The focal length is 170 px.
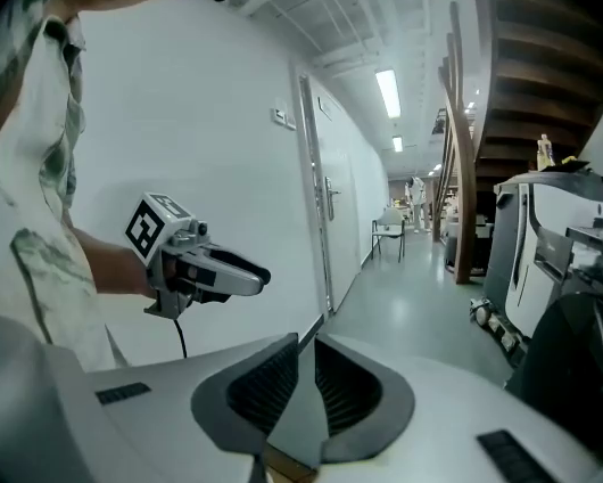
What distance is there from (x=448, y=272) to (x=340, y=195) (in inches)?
71.08

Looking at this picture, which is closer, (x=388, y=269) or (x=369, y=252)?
(x=388, y=269)

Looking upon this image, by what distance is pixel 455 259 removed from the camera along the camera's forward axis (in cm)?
164.4

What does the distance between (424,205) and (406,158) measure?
1.294 meters

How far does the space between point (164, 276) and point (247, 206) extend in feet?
2.285

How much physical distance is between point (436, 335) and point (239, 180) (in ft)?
5.471

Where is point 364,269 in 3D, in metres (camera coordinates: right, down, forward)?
(0.959, 0.418, 2.476)

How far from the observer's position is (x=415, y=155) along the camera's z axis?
3.671 metres

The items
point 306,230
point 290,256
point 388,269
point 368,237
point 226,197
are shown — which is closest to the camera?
point 226,197

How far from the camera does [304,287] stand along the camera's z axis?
121.4 cm

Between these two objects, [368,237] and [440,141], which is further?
[440,141]

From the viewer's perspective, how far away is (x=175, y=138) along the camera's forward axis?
1.695 feet

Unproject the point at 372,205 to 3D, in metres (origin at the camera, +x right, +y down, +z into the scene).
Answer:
(1.319, -0.680, 3.027)

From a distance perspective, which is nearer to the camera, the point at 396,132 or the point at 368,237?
the point at 368,237

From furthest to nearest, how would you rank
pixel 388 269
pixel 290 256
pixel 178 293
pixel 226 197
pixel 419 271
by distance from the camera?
1. pixel 388 269
2. pixel 419 271
3. pixel 290 256
4. pixel 226 197
5. pixel 178 293

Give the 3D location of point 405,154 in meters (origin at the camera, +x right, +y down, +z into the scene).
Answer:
(2.661, -2.286, 3.777)

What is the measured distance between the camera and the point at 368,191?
2.771 m

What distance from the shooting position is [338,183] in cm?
163.2

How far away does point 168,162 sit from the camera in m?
0.509

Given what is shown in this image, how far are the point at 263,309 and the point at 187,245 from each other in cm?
79.0

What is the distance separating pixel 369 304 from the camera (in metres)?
1.587

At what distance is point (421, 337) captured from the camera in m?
1.013

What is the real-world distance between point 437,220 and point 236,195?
4032 mm
